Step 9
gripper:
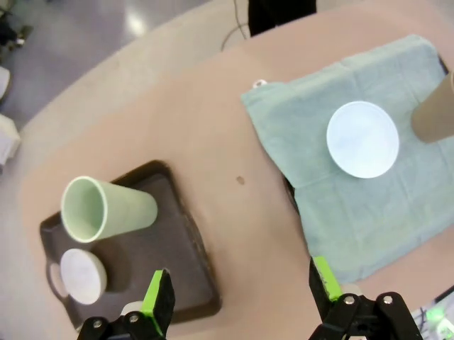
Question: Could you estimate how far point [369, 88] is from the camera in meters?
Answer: 0.391

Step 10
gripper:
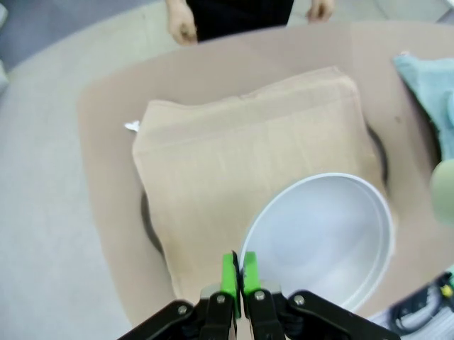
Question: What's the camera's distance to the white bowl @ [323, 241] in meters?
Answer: 0.167

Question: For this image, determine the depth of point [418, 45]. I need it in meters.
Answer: 0.497

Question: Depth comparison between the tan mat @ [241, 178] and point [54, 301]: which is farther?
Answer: point [54, 301]

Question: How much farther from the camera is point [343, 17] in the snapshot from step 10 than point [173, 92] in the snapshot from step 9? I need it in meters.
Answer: 0.793

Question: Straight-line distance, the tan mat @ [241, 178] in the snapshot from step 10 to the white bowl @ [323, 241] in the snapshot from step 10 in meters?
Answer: 0.251

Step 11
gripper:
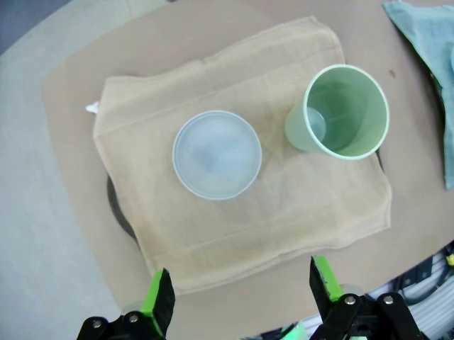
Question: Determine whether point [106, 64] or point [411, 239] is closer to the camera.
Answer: point [106, 64]

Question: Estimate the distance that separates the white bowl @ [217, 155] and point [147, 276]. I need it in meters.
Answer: 0.230

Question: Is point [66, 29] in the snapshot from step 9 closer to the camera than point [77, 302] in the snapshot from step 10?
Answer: Nope

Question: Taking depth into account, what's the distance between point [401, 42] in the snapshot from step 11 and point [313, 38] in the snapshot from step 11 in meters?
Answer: 0.214

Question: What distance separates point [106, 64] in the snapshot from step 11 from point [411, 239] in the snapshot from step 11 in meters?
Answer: 0.652

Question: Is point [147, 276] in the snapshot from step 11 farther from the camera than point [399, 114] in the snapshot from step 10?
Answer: Nope

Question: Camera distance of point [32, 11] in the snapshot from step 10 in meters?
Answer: 1.263

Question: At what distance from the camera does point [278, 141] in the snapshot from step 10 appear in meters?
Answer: 0.420

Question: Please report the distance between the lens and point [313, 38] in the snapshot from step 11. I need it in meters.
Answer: 0.356

